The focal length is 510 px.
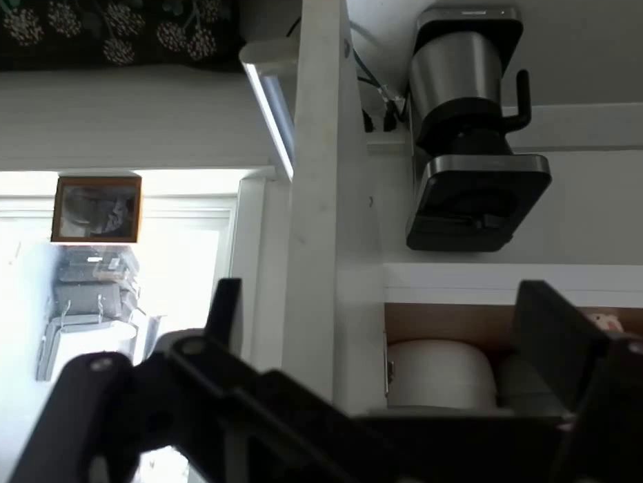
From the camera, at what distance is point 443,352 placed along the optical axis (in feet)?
2.36

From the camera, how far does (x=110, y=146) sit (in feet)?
3.70

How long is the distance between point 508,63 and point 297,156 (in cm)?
83.6

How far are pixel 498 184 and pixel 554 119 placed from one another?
1.417 ft

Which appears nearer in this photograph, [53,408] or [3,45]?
[53,408]

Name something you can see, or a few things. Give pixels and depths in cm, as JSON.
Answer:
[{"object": "white rounded dish", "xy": [441, 373], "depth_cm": 70.0}]

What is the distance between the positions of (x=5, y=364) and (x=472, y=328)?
0.98 m

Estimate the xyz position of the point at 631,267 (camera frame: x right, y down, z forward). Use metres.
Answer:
(0.343, 0.028, 0.592)

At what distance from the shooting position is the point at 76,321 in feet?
3.61

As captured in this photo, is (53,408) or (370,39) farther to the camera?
(370,39)

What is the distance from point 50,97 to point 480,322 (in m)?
1.12

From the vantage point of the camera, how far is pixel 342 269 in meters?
0.21

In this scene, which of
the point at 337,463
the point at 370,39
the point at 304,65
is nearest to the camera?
the point at 337,463

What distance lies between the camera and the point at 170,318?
1047mm

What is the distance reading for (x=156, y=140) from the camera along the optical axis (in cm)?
113.0

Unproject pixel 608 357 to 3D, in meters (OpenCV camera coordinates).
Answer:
(0.062, 0.025, 0.115)

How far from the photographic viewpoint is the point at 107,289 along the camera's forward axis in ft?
3.63

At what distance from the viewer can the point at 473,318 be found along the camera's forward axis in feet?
2.06
